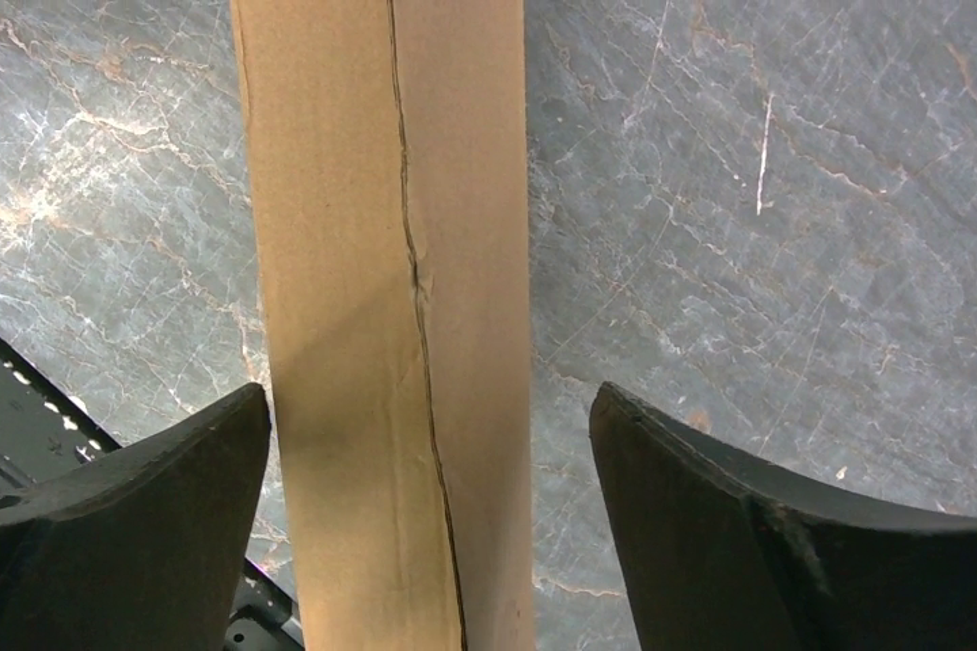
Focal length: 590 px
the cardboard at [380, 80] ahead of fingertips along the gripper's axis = 30 millimeters
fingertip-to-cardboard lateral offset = left: 9 millimeters
